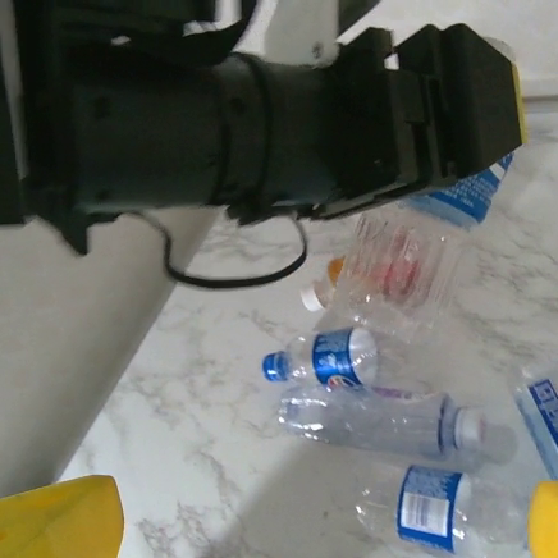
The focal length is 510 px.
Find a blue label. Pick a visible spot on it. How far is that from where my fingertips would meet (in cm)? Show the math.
Where the fingertips would meet: pixel (325, 505), depth ≈ 9.3 cm
Blue label: pixel (426, 506), depth ≈ 36.0 cm
Ahead = object depth - fingertip depth = 36.0 - 9.3 = 26.7 cm
Right of the fingertips ≈ 7.4 cm
Down from the fingertips ≈ 10.4 cm
Straight-line distance = sqrt(ahead^2 + right^2 + down^2) = sqrt(26.7^2 + 7.4^2 + 10.4^2) = 29.6 cm
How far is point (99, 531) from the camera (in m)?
0.09
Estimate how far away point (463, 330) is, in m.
0.48
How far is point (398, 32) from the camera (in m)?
0.60
